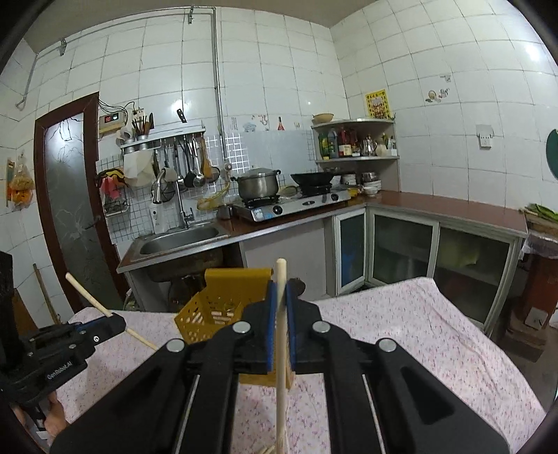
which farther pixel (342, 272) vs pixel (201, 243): Pixel (342, 272)
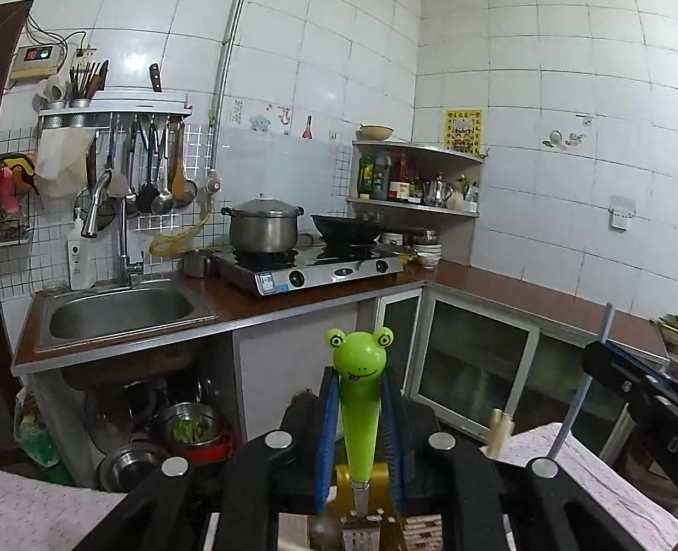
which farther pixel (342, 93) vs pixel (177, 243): Pixel (342, 93)
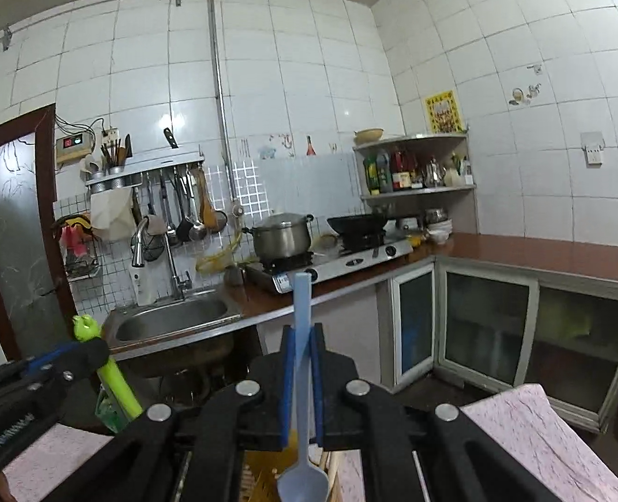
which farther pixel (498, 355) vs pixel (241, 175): Pixel (241, 175)
